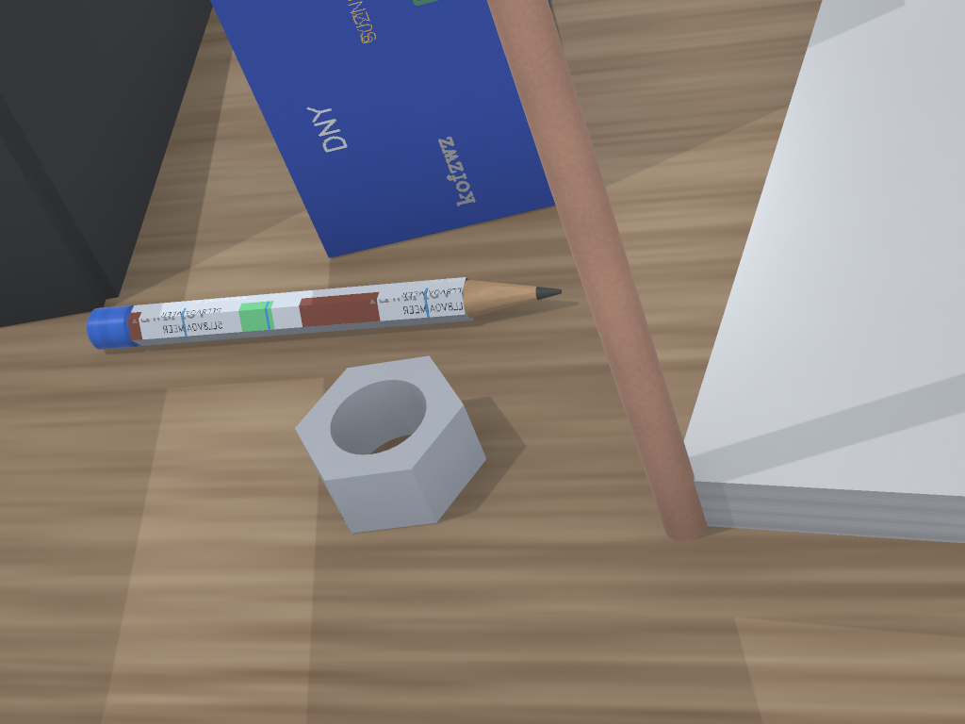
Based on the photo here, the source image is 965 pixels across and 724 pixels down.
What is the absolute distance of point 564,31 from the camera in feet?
1.56

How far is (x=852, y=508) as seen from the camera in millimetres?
323

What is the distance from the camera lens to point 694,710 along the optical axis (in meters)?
0.31

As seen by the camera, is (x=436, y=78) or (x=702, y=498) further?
(x=436, y=78)

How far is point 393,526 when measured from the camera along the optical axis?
36.3 cm

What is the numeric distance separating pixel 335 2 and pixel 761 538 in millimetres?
149

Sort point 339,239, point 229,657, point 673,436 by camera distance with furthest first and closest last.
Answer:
point 339,239 > point 229,657 > point 673,436

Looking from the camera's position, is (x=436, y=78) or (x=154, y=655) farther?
(x=436, y=78)

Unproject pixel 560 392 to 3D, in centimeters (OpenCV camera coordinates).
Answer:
(1.7, 0.7, 37.8)

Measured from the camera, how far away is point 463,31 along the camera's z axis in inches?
15.35

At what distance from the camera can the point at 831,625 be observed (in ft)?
1.04

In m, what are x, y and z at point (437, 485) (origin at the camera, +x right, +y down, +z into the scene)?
(-0.009, 0.025, 0.358)

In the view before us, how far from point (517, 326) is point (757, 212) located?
0.194 feet

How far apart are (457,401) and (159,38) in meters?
0.19

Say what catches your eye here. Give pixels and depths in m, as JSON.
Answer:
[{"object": "pencil", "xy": [305, 312], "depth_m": 0.409}]

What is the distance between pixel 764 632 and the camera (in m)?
0.32

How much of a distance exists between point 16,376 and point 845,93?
0.694 ft

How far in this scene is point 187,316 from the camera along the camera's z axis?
0.42 meters
